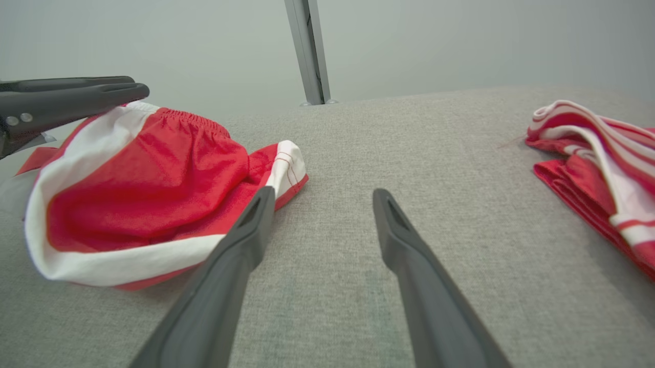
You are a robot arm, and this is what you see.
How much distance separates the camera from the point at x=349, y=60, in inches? 22.4 inches or so.
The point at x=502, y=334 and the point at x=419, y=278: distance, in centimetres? Close to 8.1 centimetres.
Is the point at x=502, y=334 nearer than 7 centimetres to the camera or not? nope
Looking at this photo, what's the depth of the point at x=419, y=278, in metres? Somewhere near 0.068 metres.
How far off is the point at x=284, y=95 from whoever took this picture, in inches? Somewhere near 25.3 inches.
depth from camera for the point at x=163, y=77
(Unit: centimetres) I'd say 65.3 centimetres.
